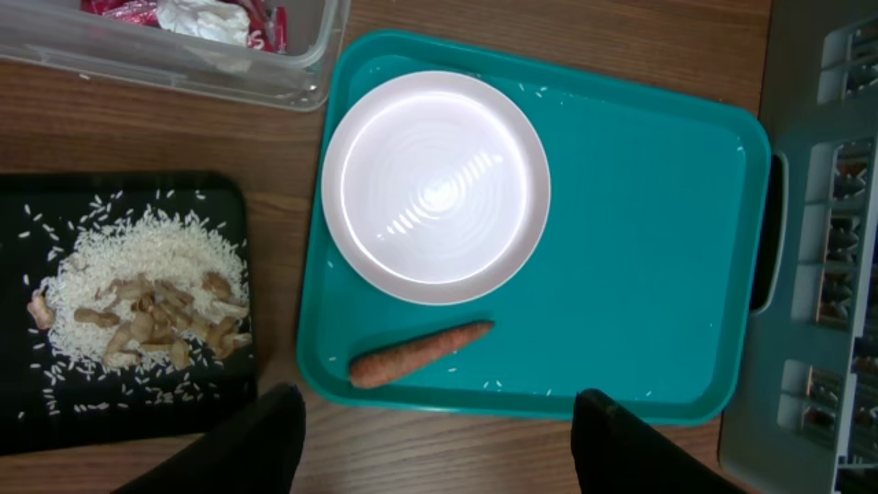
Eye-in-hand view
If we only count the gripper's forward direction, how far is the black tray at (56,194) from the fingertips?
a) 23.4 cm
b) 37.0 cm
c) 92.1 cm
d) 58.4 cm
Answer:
a)
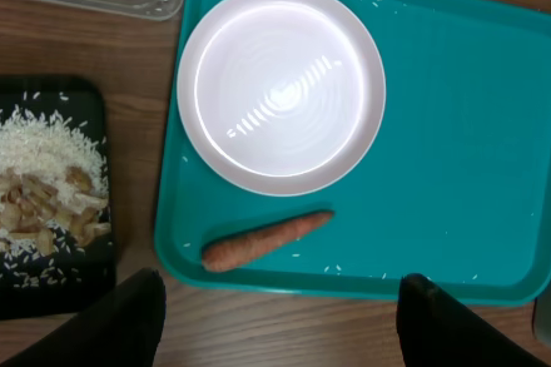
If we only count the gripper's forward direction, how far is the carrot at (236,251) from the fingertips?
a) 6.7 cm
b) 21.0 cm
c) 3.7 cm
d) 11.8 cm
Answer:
b)
